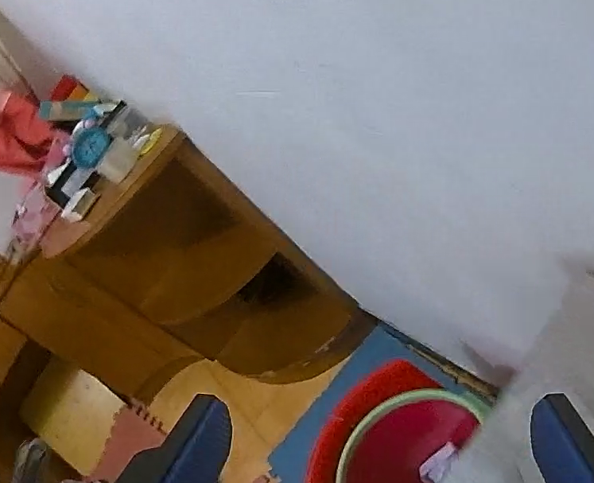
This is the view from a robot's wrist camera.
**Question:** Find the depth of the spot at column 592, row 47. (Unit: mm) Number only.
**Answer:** 167

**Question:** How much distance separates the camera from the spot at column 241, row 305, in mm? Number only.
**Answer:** 1619

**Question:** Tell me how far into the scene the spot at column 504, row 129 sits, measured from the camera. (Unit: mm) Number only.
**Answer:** 261

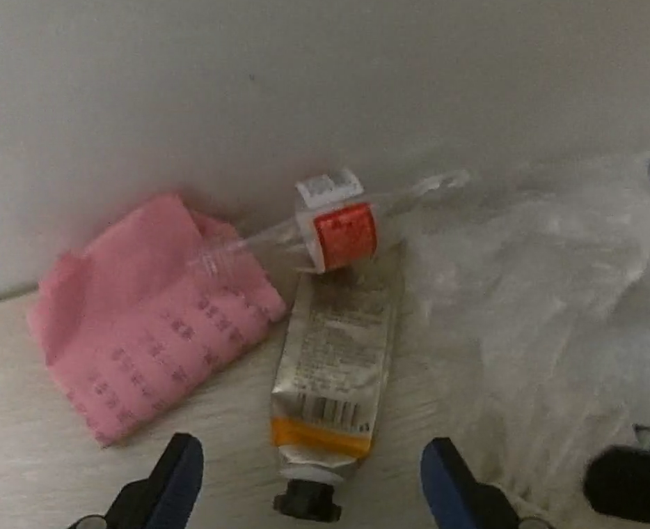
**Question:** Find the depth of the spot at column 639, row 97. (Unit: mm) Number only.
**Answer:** 177

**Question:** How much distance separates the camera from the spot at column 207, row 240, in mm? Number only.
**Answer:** 168

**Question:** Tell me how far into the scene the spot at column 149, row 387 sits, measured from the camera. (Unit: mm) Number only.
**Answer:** 148

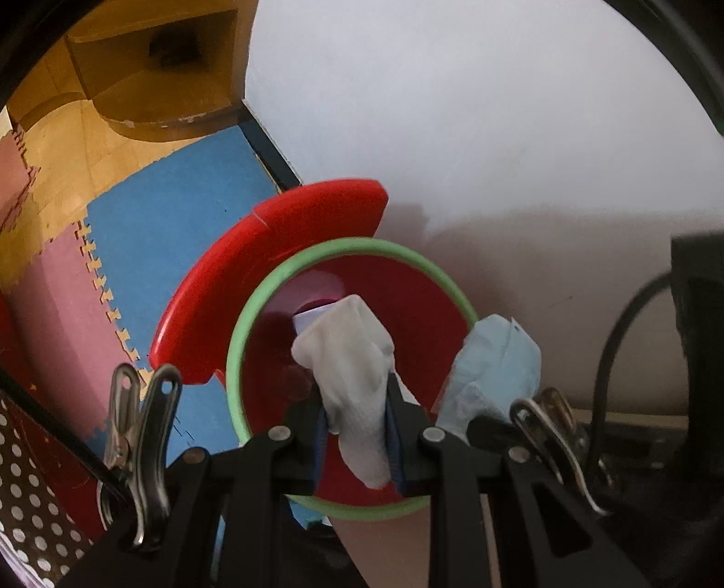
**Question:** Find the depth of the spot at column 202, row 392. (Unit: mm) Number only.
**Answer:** 577

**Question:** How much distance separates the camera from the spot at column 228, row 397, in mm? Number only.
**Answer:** 188

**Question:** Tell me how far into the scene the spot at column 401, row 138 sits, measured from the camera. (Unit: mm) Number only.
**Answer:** 337

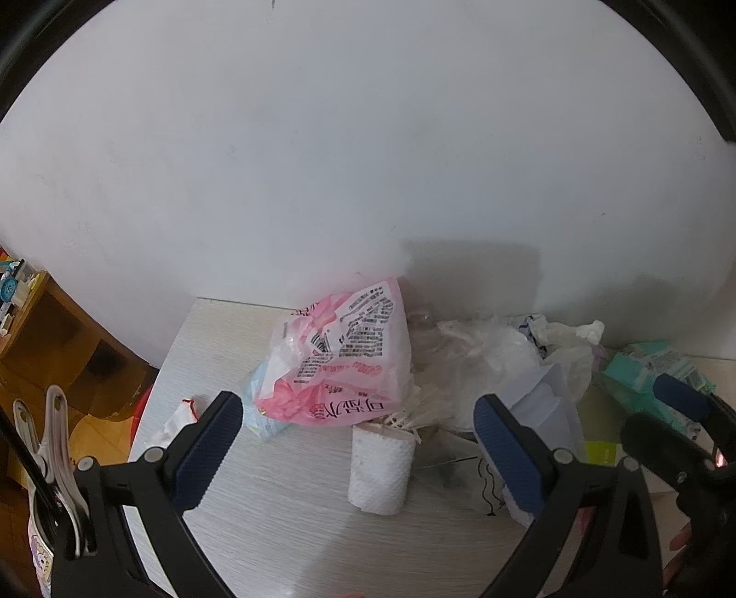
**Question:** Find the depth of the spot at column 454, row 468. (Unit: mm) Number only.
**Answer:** 205

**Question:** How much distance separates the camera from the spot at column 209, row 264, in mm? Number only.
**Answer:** 293

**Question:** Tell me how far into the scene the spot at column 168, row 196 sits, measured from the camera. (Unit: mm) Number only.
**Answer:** 213

